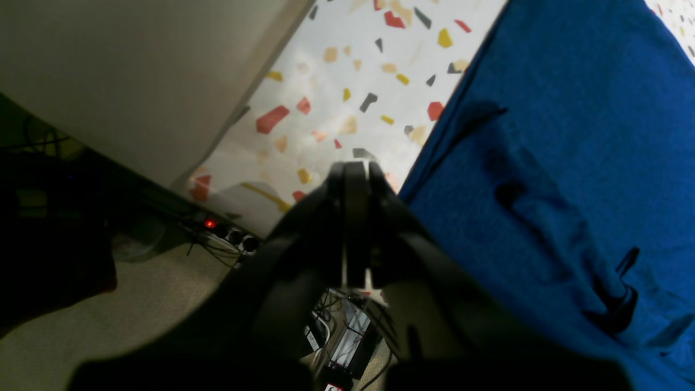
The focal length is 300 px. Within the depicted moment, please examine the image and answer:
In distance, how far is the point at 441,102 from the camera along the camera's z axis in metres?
0.209

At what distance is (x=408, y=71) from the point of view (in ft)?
0.660

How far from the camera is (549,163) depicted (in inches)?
8.98

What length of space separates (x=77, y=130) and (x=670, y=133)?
45.0 centimetres

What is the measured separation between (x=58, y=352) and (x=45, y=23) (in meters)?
1.026

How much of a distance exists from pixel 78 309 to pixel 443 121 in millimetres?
1063

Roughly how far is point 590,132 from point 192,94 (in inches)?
11.61

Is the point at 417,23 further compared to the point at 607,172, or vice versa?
the point at 607,172

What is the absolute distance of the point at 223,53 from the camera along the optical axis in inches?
6.76

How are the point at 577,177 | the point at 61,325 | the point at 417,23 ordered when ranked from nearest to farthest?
the point at 417,23, the point at 577,177, the point at 61,325

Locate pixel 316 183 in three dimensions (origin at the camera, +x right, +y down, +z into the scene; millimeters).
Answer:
(-23, -9, 183)

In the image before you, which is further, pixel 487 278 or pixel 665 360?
pixel 665 360

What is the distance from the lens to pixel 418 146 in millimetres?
205

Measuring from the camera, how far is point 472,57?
214 millimetres

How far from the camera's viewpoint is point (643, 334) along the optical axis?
0.249m

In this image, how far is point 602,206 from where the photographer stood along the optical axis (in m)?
0.245

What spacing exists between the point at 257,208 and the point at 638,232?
0.318m

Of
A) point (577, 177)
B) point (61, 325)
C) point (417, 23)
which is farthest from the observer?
point (61, 325)

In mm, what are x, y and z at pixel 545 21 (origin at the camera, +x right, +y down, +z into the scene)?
(150, -138, 228)

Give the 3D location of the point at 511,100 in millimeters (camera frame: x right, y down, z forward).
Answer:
(119, -73, 221)

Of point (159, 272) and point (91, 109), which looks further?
point (159, 272)

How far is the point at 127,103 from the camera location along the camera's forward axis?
6.26 inches

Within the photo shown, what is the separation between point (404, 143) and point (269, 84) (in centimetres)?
9.3
